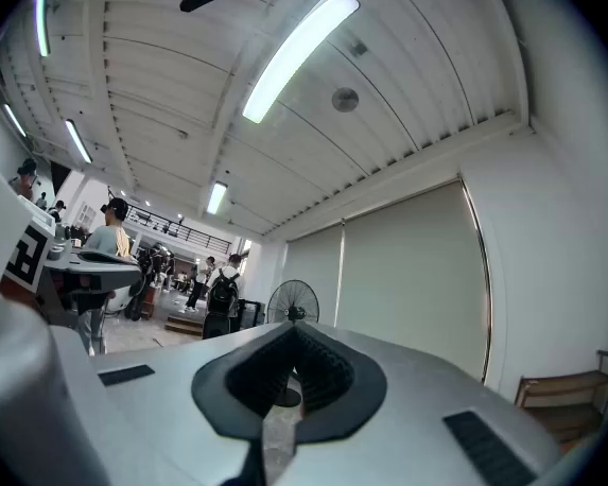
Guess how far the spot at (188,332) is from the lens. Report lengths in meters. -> 2.540m
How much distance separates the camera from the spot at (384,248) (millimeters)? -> 1873mm
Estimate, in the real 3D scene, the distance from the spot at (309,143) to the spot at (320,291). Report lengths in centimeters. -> 209.4cm
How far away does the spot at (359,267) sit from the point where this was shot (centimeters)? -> 208.5cm
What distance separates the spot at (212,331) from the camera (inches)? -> 58.0in
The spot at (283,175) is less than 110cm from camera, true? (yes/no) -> no
